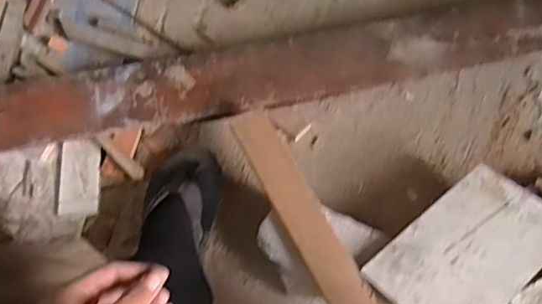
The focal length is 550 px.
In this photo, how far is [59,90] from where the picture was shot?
2.782 feet

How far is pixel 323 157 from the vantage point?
0.84 metres

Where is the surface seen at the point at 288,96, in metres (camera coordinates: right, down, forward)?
(0.027, -0.085, 0.848)

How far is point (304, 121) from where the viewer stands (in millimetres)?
866

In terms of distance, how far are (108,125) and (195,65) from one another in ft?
0.53

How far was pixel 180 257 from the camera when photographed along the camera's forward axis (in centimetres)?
72.3

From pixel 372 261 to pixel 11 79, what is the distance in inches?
25.14

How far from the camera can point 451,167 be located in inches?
32.29

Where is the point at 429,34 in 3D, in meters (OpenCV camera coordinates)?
(0.259, -0.192, 0.898)

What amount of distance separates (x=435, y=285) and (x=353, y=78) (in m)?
0.35

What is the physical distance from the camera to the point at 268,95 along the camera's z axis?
2.764 ft

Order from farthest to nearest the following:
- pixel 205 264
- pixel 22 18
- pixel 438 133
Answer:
pixel 22 18 > pixel 438 133 > pixel 205 264

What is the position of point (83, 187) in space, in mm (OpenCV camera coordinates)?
(-276, 52, 817)

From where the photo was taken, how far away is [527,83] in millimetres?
888

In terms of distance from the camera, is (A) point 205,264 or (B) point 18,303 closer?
(B) point 18,303

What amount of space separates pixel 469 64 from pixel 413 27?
0.373 ft

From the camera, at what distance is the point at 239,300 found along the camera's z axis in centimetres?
73.9

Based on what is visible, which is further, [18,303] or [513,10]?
[513,10]

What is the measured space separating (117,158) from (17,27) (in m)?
0.33

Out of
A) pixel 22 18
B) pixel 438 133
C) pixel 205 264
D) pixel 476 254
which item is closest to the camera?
pixel 476 254

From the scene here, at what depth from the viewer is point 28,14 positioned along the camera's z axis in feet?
3.19

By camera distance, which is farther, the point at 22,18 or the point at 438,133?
the point at 22,18

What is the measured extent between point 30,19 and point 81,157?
29.7cm
